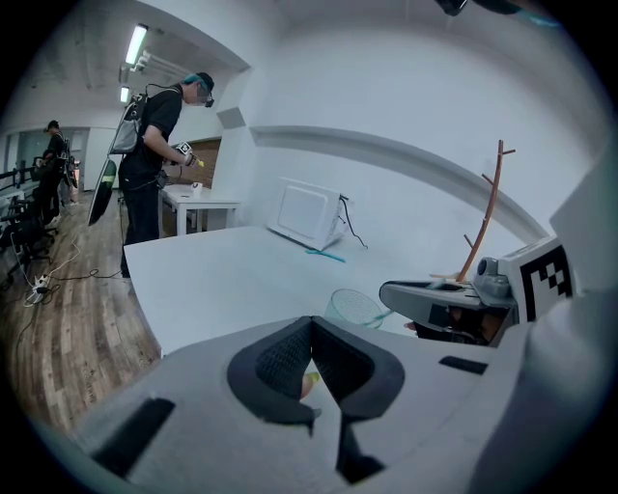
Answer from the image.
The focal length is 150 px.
Find the distance between point 220,171 and the camera. Measure in centimetres. Answer in JSON.
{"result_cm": 133.5}
Tell me whether point 258,175 is closer to the camera than point 387,213. Answer in JSON.
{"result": false}
what is distance of point 358,218 to the camera
Measure in centimetres. Answer in JSON.
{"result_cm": 103.8}
Find out if point 227,242 is farther than 20 cm from the camera
Answer in JSON.
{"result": true}
Verify: point 303,149 has smaller depth from the camera than point 427,264. Answer in JSON.
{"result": false}
